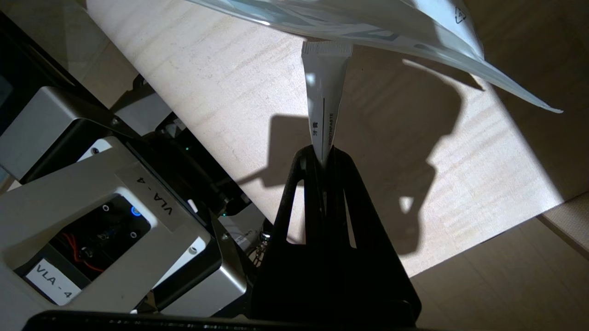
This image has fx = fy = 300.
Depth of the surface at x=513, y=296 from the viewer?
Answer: Approx. 114.7 cm
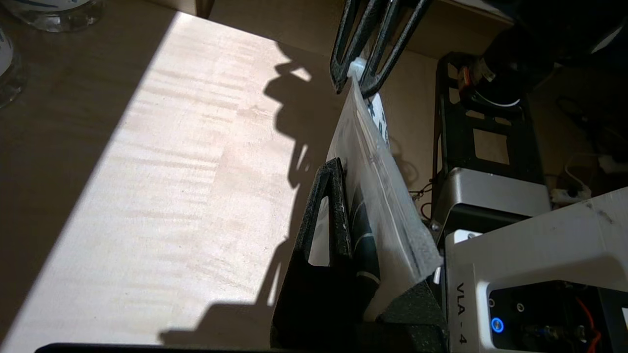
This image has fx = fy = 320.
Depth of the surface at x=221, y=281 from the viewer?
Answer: Approx. 20.8 cm
